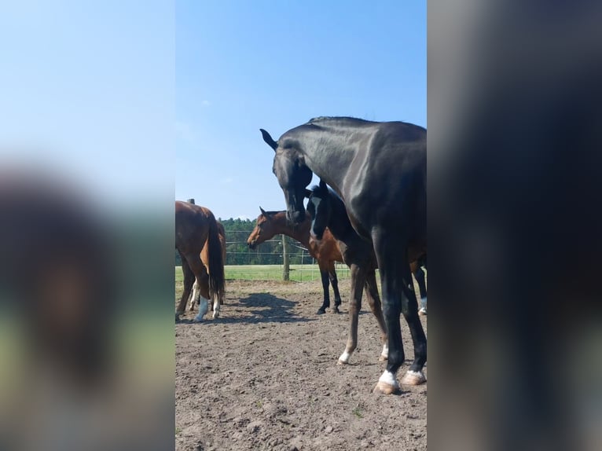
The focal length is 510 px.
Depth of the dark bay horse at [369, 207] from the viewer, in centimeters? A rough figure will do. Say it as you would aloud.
three hundred twenty-two centimetres

